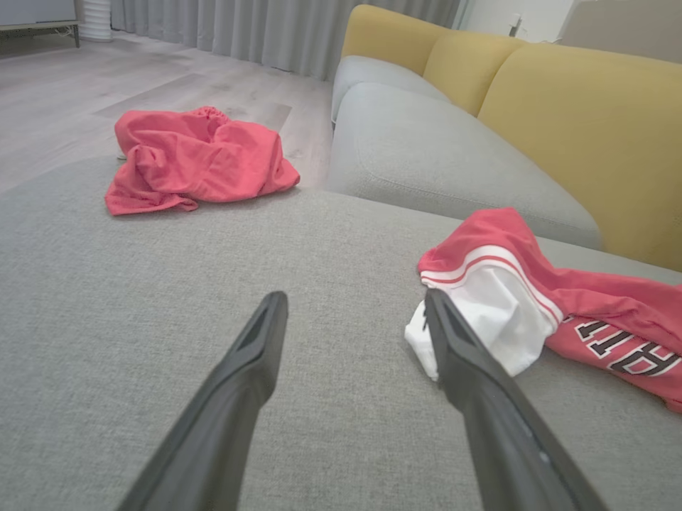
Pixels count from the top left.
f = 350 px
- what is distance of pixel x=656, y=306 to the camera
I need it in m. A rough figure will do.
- 0.28m.
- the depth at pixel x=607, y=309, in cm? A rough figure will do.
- 24cm.
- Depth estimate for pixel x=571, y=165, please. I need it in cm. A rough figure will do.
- 89cm.
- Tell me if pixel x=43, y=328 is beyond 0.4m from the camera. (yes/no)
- No.
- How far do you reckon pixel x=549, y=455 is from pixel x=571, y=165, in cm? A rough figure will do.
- 105cm.
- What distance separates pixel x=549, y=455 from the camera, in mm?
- 54mm.
